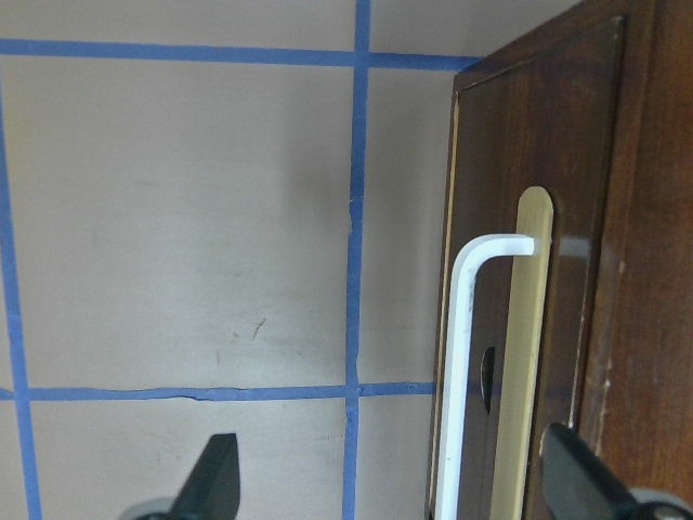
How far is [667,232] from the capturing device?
0.15 m

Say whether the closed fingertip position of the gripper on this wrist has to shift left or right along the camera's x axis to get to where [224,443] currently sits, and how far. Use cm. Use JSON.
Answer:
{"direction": "left", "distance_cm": 4.6}

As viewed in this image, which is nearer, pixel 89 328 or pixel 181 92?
pixel 181 92

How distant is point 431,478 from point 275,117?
0.30 m

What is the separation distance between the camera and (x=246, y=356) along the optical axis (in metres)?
0.38

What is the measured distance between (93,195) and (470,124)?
0.26m

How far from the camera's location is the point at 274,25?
333 millimetres

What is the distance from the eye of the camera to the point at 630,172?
0.501ft

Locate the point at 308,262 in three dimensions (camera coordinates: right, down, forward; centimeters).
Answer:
(-3.0, 0.0, 36.5)

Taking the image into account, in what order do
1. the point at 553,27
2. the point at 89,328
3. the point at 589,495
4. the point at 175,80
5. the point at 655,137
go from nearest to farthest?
1. the point at 589,495
2. the point at 655,137
3. the point at 553,27
4. the point at 175,80
5. the point at 89,328

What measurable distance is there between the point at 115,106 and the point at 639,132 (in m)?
0.31

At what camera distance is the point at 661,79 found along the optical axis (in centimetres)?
14.6

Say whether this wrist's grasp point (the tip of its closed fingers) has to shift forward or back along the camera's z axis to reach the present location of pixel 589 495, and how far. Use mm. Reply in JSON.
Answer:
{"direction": "back", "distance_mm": 43}

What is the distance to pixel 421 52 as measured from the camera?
344 mm

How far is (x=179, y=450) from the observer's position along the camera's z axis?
38.5 centimetres

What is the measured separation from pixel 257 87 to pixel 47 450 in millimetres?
310

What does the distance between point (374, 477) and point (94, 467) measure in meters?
0.22

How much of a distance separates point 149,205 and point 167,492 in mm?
223

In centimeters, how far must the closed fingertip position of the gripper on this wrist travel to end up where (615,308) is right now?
8.3

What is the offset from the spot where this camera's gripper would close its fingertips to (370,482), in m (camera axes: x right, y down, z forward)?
(0.005, 0.120, 0.243)

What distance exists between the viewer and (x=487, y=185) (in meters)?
0.28

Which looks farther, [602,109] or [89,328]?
[89,328]

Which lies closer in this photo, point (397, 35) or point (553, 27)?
point (553, 27)

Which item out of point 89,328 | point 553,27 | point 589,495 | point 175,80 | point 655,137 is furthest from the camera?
point 89,328

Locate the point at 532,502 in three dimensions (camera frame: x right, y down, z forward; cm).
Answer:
(7.7, 10.1, 21.2)

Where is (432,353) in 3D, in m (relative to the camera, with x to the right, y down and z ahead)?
(0.064, 0.071, 0.386)

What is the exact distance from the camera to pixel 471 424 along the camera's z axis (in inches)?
10.70
